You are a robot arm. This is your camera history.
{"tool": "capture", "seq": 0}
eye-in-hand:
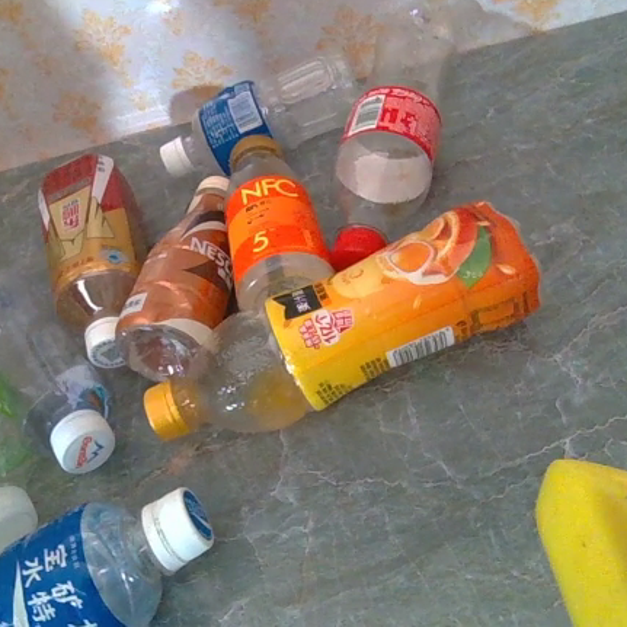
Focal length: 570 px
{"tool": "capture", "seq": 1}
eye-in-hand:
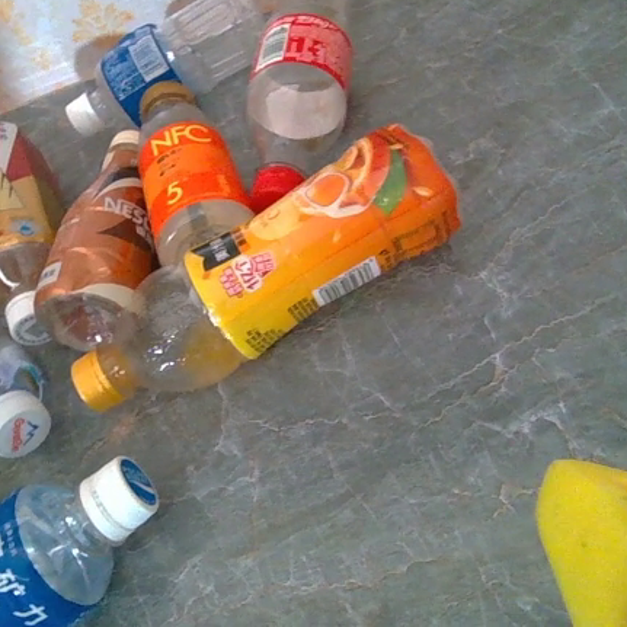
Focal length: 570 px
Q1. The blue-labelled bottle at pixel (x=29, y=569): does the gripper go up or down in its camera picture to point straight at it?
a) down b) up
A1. a) down

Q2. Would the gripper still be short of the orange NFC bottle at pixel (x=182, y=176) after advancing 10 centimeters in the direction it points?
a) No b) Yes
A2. b) Yes

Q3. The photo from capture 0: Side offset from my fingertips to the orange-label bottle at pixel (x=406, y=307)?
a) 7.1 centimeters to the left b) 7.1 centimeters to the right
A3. b) 7.1 centimeters to the right

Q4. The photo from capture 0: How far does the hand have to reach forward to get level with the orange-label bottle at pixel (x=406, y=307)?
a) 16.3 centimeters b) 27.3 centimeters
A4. a) 16.3 centimeters

